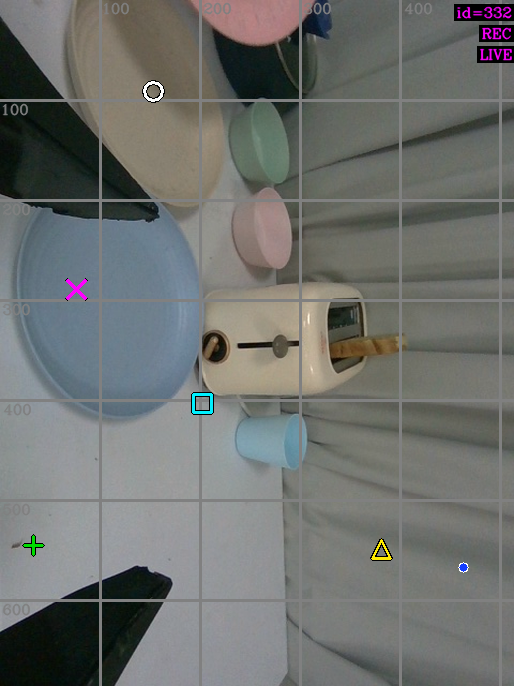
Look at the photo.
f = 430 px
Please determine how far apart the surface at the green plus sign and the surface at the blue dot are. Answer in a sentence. It's about 52.4 cm.
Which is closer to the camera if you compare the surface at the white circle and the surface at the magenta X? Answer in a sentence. It looks like the surface at the magenta X is nearer.
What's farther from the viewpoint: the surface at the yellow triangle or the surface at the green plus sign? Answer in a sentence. I'd go with the surface at the yellow triangle.
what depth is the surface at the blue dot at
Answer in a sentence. That's 56.1 cm.
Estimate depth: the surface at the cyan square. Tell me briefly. Estimated at 55.2 cm.
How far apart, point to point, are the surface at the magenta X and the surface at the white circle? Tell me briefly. Around 26.0 cm, point to point.
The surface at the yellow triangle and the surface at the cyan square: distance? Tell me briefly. roughly 34.4 cm
